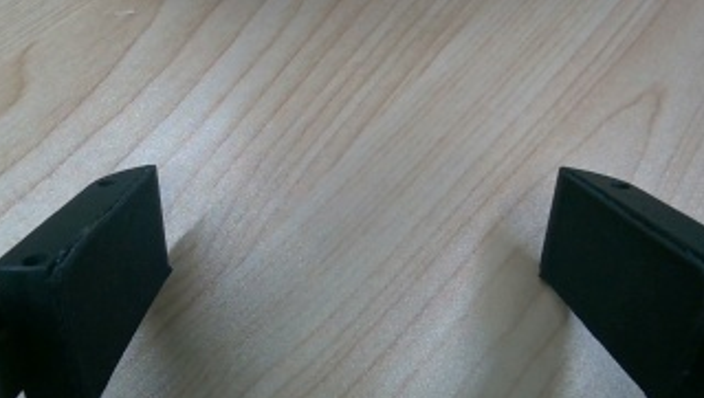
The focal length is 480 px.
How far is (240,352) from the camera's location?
0.093m

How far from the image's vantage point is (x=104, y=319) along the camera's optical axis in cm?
6.9

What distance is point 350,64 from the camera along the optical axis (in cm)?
12.4

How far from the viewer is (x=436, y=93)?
122 mm

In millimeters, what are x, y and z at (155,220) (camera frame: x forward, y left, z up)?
(85, 36, -4)

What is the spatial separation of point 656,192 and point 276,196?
0.286 feet

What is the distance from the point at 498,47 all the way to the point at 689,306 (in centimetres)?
8.5

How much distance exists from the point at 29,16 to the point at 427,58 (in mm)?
110

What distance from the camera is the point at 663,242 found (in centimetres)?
6.8

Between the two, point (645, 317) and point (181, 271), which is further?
point (181, 271)

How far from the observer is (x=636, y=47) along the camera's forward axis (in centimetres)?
13.3

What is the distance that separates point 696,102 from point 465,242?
74 millimetres

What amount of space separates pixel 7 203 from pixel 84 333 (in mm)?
59

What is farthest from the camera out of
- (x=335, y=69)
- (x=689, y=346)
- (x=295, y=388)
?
(x=335, y=69)

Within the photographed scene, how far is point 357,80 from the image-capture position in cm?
12.2

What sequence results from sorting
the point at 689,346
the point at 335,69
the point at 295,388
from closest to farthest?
the point at 689,346 < the point at 295,388 < the point at 335,69

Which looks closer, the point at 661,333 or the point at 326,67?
the point at 661,333

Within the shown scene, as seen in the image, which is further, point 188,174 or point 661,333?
point 188,174

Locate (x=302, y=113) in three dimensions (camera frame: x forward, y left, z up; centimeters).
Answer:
(11.7, 1.2, 2.1)

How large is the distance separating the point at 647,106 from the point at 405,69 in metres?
0.061

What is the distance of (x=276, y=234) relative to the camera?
10.3 centimetres

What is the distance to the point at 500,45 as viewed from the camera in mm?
130

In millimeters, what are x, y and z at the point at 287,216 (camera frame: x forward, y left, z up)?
(105, 14, -4)
